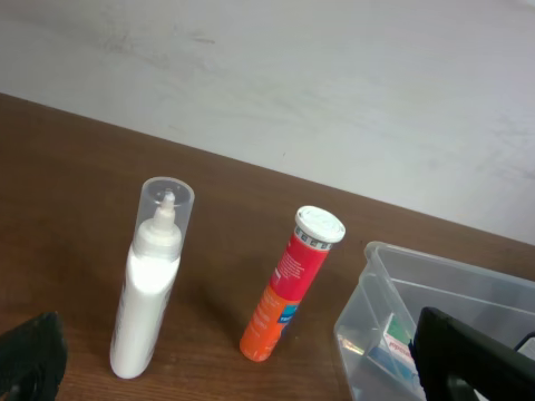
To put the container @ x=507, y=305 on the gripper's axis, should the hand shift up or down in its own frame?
It's down in the gripper's frame.

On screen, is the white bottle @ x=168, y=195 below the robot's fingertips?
No.

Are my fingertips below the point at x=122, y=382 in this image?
No.

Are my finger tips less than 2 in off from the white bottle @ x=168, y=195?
No

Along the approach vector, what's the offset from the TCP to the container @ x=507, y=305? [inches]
Still 7.8 in.

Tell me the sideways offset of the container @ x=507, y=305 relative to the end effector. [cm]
Approximately 25.9 cm to the right.

